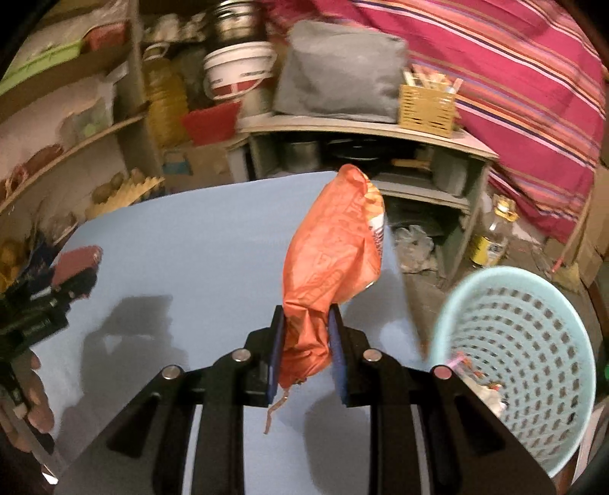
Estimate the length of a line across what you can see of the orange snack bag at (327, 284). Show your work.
Actual size ~ 4.5 cm
Edges: (284, 260), (351, 298)
Apparent size = sqrt((351 - 284)**2 + (298 - 260)**2) = 77 px
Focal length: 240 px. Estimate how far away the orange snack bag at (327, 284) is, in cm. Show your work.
Distance from the camera = focal length * actual size / apparent size = 240 * 4.5 / 77 = 14.0 cm
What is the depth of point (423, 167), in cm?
63.2
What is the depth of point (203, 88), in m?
0.813
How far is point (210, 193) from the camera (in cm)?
41.6
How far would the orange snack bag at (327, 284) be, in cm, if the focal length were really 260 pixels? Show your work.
Distance from the camera = focal length * actual size / apparent size = 260 * 4.5 / 77 = 15.2 cm
